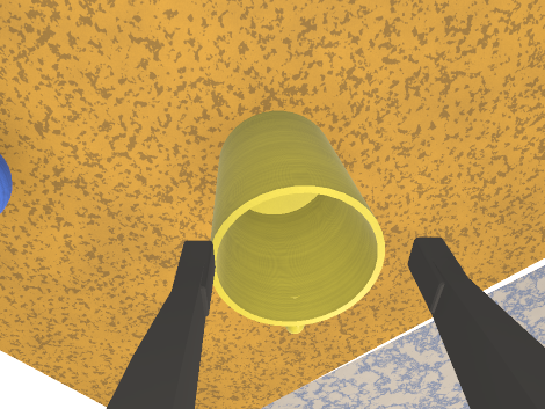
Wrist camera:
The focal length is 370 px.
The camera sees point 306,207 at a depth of 24.3 centimetres.
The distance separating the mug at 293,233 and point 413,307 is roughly 15.0 centimetres.
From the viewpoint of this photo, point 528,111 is 23.0 centimetres away.
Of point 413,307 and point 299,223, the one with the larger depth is point 413,307.
